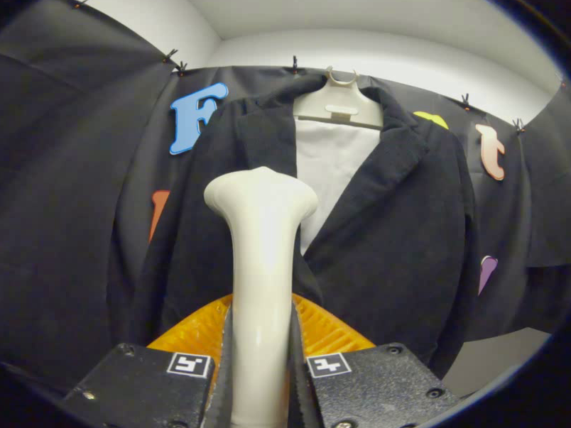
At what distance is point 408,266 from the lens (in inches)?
8.10

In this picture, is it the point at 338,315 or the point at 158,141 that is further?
the point at 158,141

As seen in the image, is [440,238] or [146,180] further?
[146,180]

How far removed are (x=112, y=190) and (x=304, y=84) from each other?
28.50 inches

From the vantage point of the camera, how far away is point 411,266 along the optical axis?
0.673ft

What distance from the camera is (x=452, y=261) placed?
0.20m

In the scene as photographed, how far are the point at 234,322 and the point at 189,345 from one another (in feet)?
0.10

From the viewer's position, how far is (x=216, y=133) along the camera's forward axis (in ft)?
0.94

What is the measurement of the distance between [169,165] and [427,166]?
0.81 metres

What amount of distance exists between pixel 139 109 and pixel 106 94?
180 millimetres

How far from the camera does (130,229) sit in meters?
0.66

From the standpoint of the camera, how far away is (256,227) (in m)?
0.13

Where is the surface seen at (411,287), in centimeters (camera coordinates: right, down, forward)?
(13.1, 8.8, 19.7)

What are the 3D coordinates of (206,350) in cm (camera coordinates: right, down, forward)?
(-3.3, 6.9, 7.8)

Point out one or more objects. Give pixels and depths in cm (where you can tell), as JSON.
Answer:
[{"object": "cream-white garment steamer", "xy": [260, 280], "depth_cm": 11.7}, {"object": "black jacket", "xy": [394, 228], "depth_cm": 22.1}, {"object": "cream hanger", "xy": [338, 105]}]

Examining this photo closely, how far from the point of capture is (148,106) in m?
0.71

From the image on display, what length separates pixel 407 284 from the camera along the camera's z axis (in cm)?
19.9
